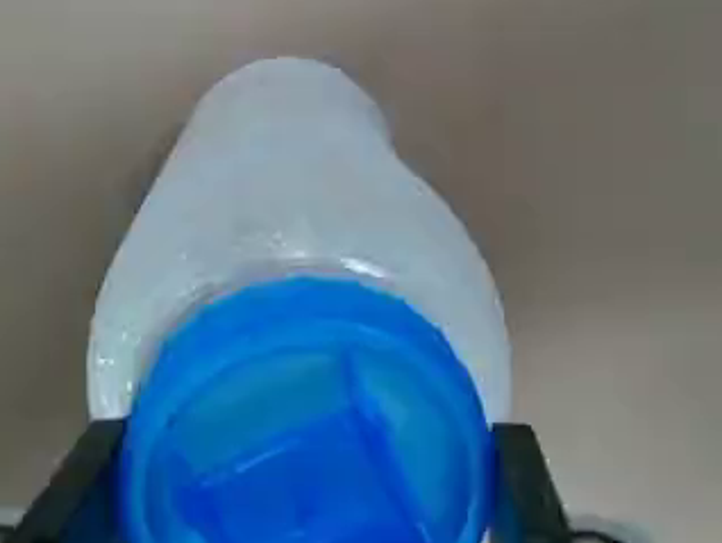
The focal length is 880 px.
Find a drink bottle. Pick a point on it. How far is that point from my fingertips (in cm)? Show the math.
Where the fingertips would meet: at (316, 457), depth ≈ 15.6 cm
Drink bottle: at (287, 210), depth ≈ 17.3 cm
Ahead = object depth − fingertip depth = 17.3 − 15.6 = 1.7 cm
Right of the fingertips ≈ -0.7 cm
Down from the fingertips ≈ -4.3 cm
Distance = √(ahead² + right² + down²) = √(1.7² + (-0.7)² + (-4.3)²) = 4.7 cm
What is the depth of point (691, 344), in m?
0.421
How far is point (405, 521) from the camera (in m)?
0.134
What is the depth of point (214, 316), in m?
0.147
